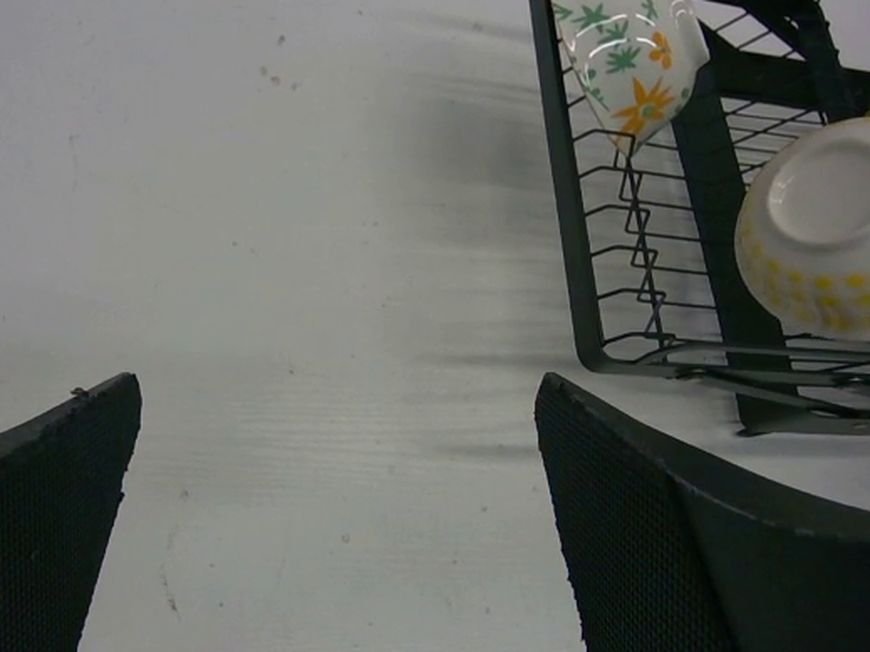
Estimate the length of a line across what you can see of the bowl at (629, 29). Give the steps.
Actual span: about 7.1 cm
Edge pixels: (572, 66), (695, 16)
Span in pixels = sqrt((695 - 572)^2 + (66 - 16)^2) = 133 px
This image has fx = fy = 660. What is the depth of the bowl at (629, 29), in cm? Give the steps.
Distance from the camera = focal length * actual span / span in pixels = 660 * 7.1 / 133 = 35.2 cm
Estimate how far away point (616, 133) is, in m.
0.355
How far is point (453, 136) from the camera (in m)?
0.485
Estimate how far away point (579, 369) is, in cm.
44.2
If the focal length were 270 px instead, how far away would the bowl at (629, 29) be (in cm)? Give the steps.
Distance from the camera = focal length * actual span / span in pixels = 270 * 7.1 / 133 = 14.4 cm
